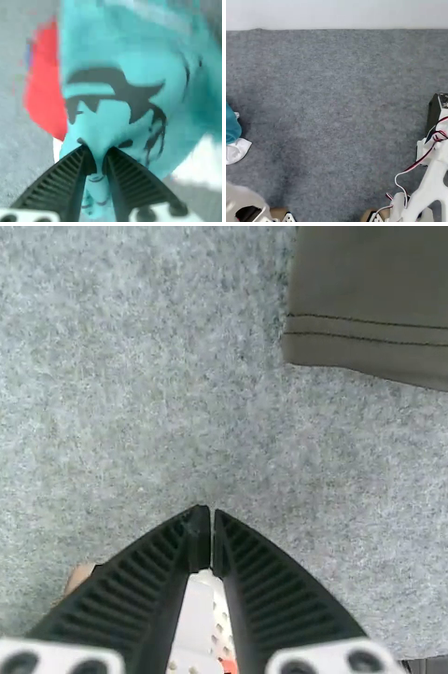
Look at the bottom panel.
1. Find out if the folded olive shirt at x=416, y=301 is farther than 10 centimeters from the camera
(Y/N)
Y.
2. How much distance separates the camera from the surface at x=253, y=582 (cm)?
10.1 centimeters.
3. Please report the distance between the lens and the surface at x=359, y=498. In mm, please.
225 millimeters.
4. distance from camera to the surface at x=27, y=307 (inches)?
7.7 inches.
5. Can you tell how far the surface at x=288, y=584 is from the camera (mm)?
98 millimeters.
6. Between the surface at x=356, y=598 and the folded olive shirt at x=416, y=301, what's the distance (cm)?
16.8 centimeters.
